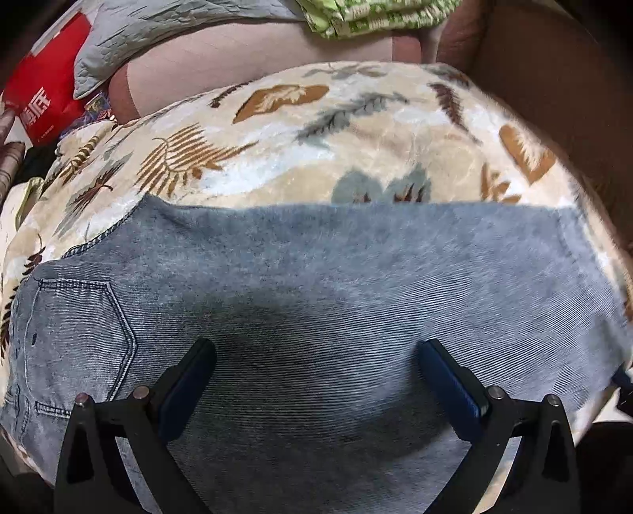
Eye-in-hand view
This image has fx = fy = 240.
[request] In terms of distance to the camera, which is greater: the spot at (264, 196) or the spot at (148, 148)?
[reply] the spot at (148, 148)
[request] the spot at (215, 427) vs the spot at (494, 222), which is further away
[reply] the spot at (494, 222)
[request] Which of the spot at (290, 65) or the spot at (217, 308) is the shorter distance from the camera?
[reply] the spot at (217, 308)
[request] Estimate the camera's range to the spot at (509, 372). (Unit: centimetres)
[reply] 9.1 cm
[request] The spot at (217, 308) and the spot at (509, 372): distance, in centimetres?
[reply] 16.7 cm
